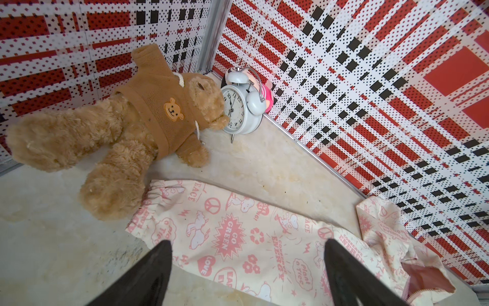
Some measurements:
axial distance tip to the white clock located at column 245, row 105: 0.297 m.
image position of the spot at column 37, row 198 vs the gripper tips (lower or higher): Higher.
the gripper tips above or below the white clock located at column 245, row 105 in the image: Below.
